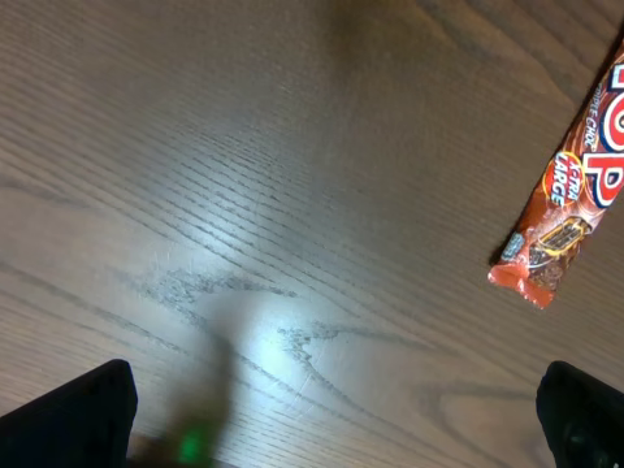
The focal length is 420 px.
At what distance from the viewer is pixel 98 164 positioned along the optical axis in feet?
0.866

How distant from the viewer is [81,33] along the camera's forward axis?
0.785 ft

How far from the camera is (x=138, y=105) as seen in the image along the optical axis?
252 mm

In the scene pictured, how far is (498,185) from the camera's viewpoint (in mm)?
261

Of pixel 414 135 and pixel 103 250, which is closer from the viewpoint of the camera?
pixel 414 135

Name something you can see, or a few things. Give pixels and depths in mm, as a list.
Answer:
- bar (593, 156): 235 mm

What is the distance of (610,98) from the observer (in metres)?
0.225

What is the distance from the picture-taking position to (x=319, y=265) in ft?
0.931

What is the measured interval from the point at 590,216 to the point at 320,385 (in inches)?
8.56

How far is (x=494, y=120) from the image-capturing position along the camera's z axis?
248 millimetres

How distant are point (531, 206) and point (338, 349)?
16.4cm

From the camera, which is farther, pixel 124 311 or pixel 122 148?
pixel 124 311

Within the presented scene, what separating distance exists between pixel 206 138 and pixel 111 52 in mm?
68

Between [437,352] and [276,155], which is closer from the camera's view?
[276,155]

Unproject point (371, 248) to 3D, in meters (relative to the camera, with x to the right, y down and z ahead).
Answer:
(0.040, 0.010, 0.279)

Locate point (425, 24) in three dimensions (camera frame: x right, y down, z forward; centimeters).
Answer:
(6.4, -11.7, 23.2)

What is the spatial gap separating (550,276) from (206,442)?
287 mm

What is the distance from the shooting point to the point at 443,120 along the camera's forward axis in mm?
249
